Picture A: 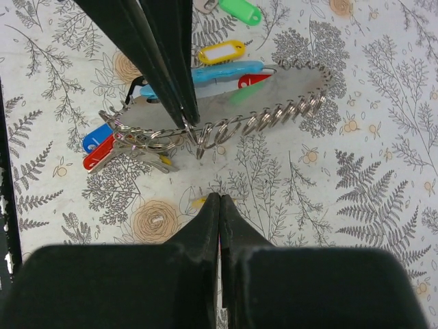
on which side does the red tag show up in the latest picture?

left

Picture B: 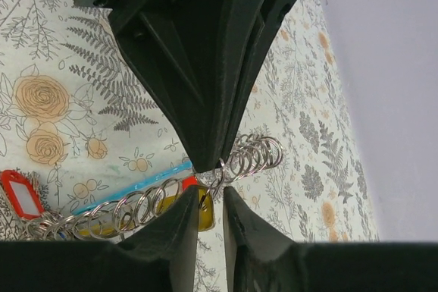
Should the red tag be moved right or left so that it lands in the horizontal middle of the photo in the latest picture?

right

